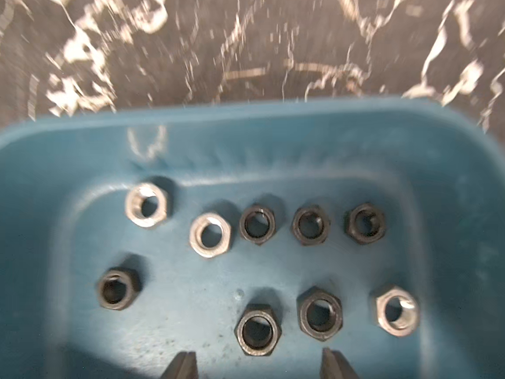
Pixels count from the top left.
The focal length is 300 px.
Query: Fingertips to the small dark hex nut at pixel [321, 332], what's the distance?
Options: 19.5 cm | 12.2 cm | 4.8 cm | 7.7 cm
Result: 7.7 cm
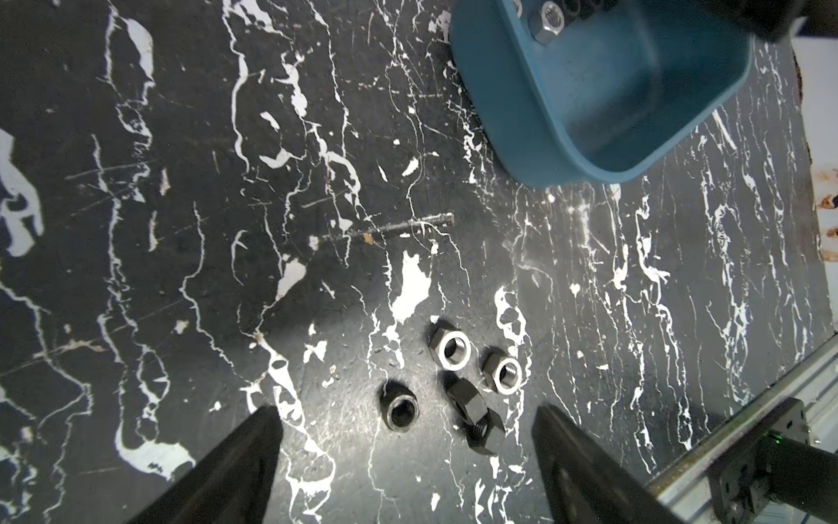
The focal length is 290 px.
Query: Fingertips to the black nut at pixel [464, 395], what's the distance?
Options: 9.6 cm | 5.3 cm
Result: 9.6 cm
